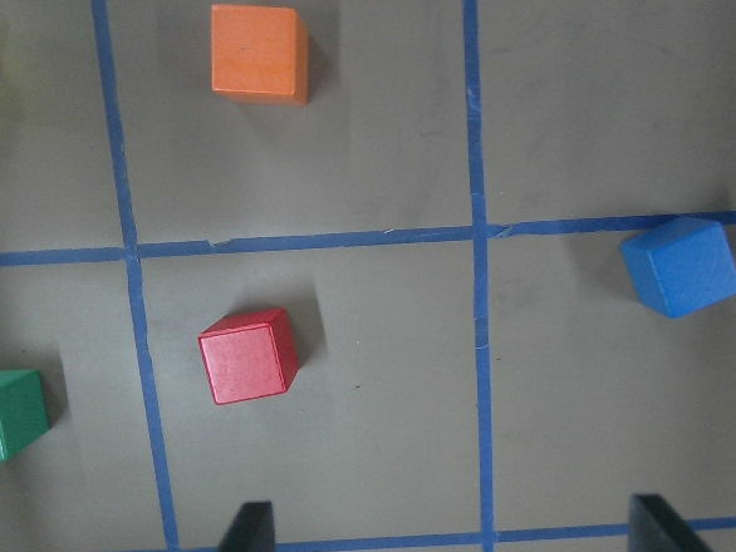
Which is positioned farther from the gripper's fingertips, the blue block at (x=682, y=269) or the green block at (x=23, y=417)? The green block.
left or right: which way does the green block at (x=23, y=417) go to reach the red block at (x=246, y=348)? Right.
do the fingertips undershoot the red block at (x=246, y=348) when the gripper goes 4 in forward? Yes.
